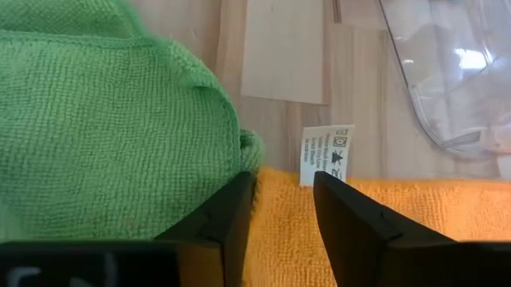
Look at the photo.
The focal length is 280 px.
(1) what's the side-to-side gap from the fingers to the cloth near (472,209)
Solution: right by 93 millimeters
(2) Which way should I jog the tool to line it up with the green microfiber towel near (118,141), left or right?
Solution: left
